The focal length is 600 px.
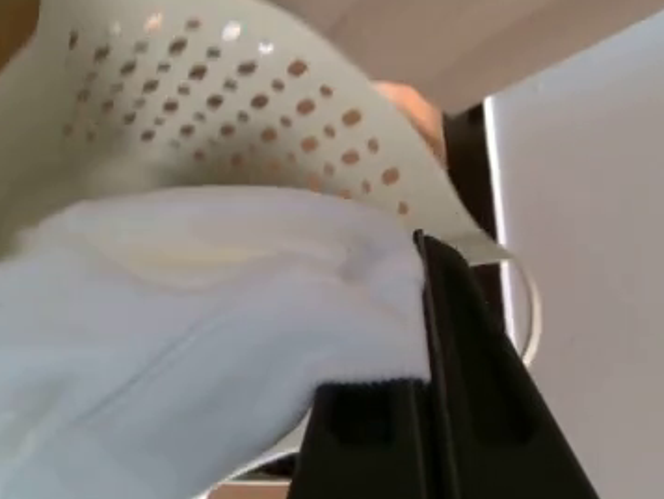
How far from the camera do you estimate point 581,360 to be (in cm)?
95.1

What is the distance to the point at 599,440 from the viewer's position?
2.942ft

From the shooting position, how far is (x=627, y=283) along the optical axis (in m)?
0.889

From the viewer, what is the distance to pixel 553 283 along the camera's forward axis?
3.351 feet

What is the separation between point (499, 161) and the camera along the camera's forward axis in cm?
115.0

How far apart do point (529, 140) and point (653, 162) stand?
0.259 m

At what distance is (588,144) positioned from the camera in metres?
0.972

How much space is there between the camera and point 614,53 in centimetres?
93.8

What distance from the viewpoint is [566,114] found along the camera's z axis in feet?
3.341

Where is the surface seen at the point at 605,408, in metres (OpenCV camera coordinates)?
(0.421, 0.244, 0.898)

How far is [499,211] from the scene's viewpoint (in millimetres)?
1135

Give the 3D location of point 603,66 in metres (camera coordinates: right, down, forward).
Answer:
(0.433, -0.292, 0.955)

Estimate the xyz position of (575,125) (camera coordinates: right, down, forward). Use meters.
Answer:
(0.406, -0.205, 0.997)
